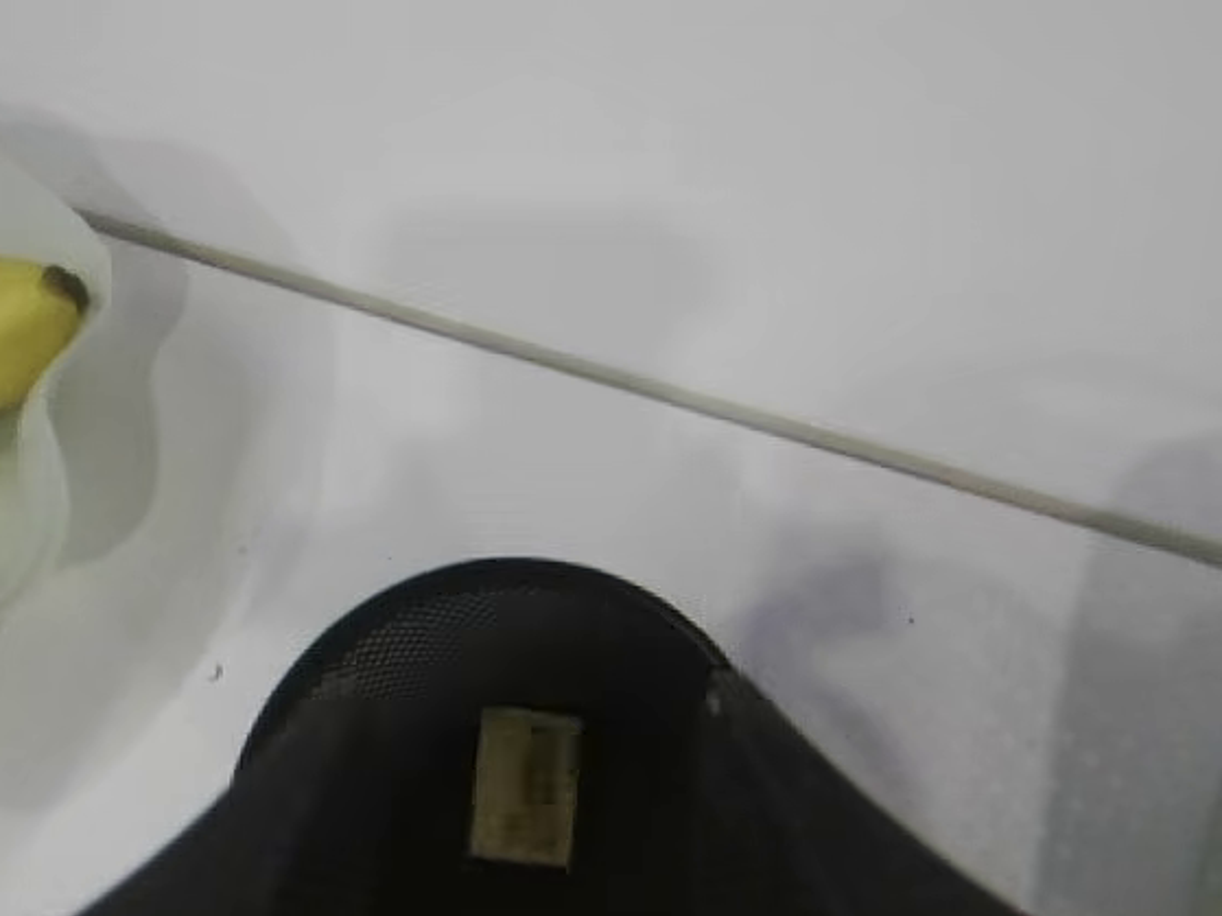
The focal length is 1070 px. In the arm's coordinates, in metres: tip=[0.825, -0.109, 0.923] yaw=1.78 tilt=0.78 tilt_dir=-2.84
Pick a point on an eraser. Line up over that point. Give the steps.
Eraser: at (525, 783)
Spot straight below the gripper: (568, 786)
Error right in the picture ≈ -0.009 m
Error up in the picture ≈ 0.000 m
Picture right, in the arm's axes = (cos(yaw), sin(yaw)) = (cos(1.78), sin(1.78)) = (-0.208, 0.978)
Picture up, in the arm's axes = (-sin(yaw), cos(yaw)) = (-0.978, -0.208)
Move = error right × picture right + error up × picture up = -0.009 × (-0.208, 0.978) + 0.000 × (-0.978, -0.208) = (0.002, -0.009) m
Goal = tip + move = (0.825, -0.109) + (0.002, -0.009) = (0.827, -0.118) m
Distance to move = √(0.002² + (-0.009)²) = 0.009 m
Lined up before the move (within 0.02 m)? 0.009 < 0.02, so yes
